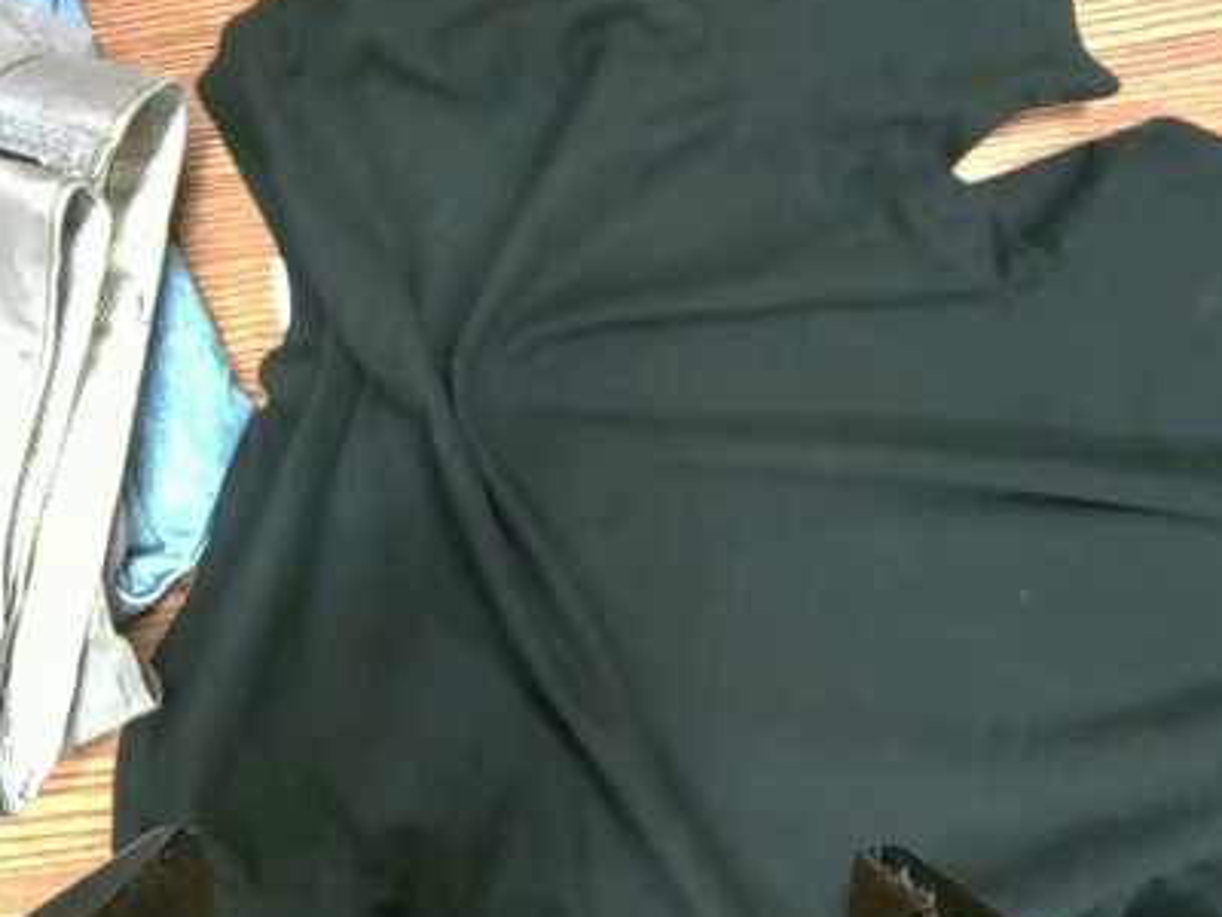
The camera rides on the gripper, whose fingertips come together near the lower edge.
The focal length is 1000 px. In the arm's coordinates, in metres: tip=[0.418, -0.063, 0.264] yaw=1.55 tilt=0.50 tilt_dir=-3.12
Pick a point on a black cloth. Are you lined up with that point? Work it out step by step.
Black cloth: at (841, 502)
Going straight down, the gripper lands at: (548, 654)
Gap right in the image ≈ 0.106 m
Gap up in the image ≈ 0.056 m
Image right, in the arm's axes = (cos(yaw), sin(yaw)) = (cos(1.55), sin(1.55)) = (0.021, 1.000)
Image up, in the arm's axes = (-sin(yaw), cos(yaw)) = (-1.000, 0.021)
Move = gap right × image right + gap up × image up = 0.106 × (0.021, 1.000) + 0.056 × (-1.000, 0.021) = (-0.054, 0.107) m
New position = tip + move = (0.418, -0.063) + (-0.054, 0.107) = (0.364, 0.044) m
Distance to move = √((-0.054)² + 0.107²) = 0.120 m
Lined up (within 0.02 m)? 0.120 ≥ 0.02, so no
